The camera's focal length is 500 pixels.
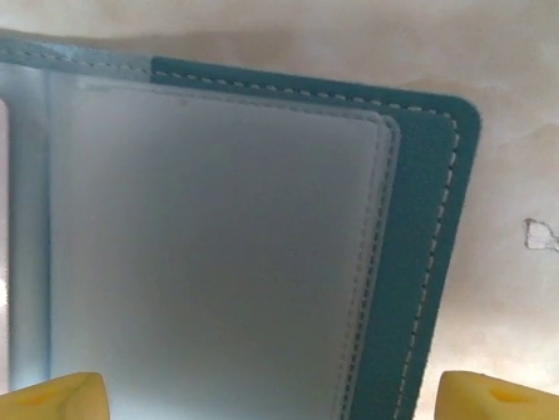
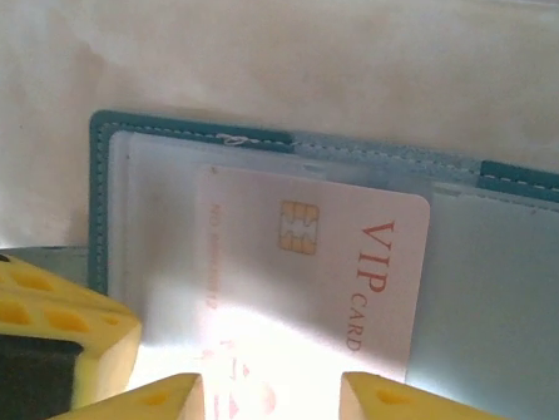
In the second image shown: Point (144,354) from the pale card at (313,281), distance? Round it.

approx. 6 cm

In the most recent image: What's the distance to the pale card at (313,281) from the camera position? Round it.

approx. 11 cm

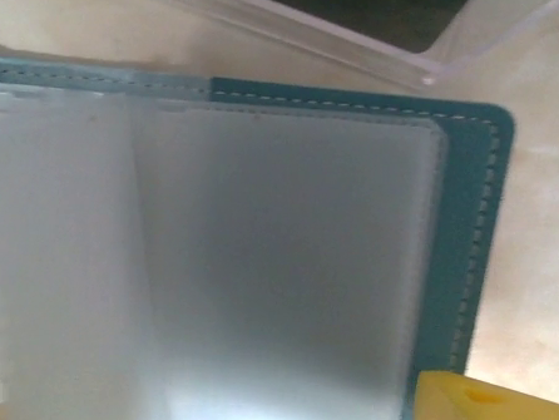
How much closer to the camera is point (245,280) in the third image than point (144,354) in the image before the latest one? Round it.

3 cm

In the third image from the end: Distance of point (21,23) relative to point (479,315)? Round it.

approx. 12 cm

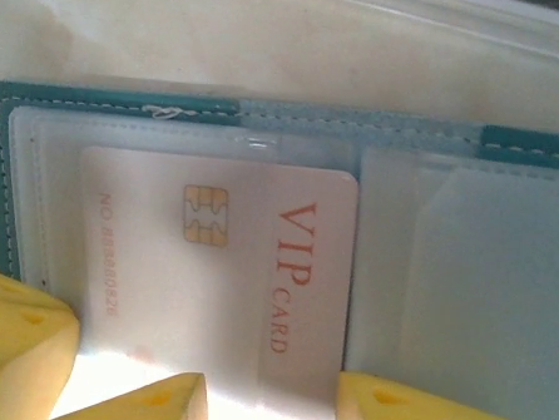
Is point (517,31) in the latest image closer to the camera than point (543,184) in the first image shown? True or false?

true

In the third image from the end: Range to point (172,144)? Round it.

approx. 12 cm

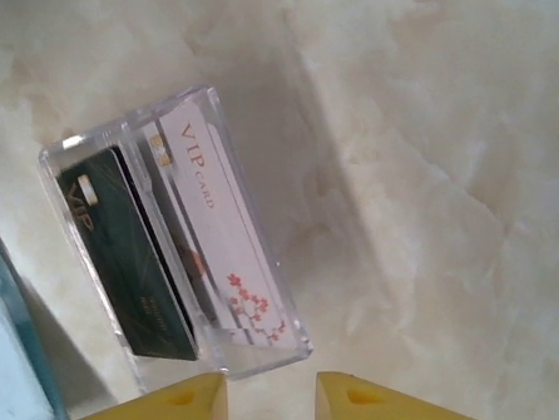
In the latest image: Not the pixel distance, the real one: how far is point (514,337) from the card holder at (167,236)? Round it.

approx. 19 cm

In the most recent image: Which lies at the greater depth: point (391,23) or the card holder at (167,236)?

point (391,23)

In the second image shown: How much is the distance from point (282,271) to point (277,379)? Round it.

approx. 3 cm

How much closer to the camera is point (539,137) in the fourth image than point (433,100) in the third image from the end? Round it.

2 cm

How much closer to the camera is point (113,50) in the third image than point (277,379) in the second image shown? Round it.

2 cm

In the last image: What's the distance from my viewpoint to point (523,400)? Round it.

approx. 26 cm

